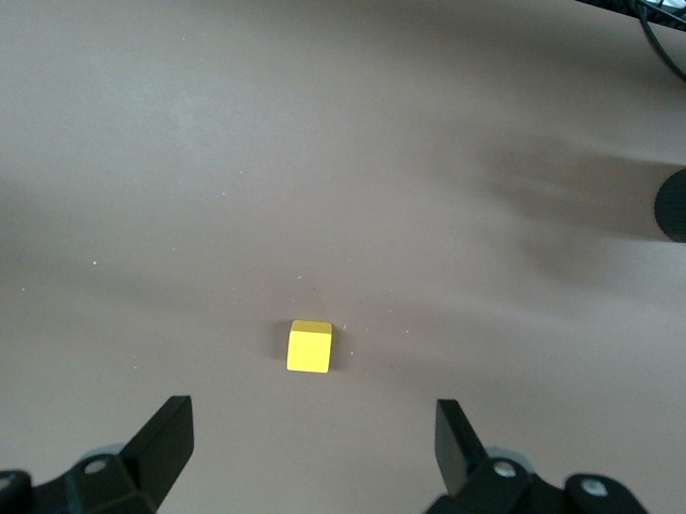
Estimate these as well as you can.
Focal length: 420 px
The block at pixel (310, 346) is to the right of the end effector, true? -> No.
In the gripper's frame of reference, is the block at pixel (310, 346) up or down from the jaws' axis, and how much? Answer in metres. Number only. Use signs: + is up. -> -0.083
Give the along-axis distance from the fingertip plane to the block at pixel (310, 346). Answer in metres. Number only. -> 0.324
